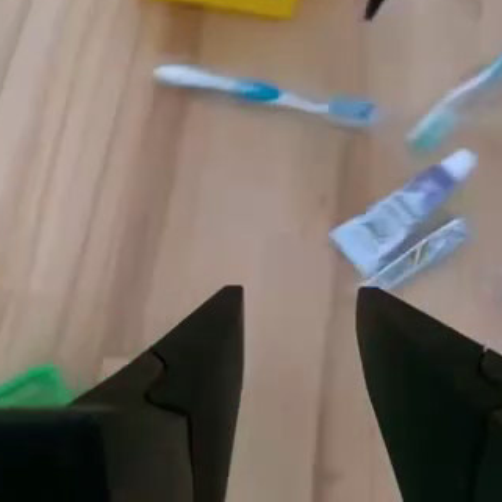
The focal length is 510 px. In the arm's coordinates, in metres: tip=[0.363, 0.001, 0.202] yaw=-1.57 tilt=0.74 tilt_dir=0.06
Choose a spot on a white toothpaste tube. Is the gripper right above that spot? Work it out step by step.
White toothpaste tube: pixel (372, 236)
Going straight down, the gripper lands at: (296, 390)
Gap right in the picture ≈ 0.050 m
Gap up in the picture ≈ 0.089 m
Picture right, in the arm's axes = (cos(yaw), sin(yaw)) = (cos(-1.57), sin(-1.57)) = (0.001, -1.000)
Picture up, in the arm's axes = (-sin(yaw), cos(yaw)) = (1.000, 0.001)
Move = gap right · picture right + gap up · picture up = 0.050 · (0.001, -1.000) + 0.089 · (1.000, 0.001) = (0.089, -0.050) m
Target = tip + move = (0.363, 0.001) + (0.089, -0.050) = (0.452, -0.049) m
Length of the move = √(0.089² + (-0.050)²) = 0.102 m
Lined up (within 0.02 m)? 0.102 ≥ 0.02, so no
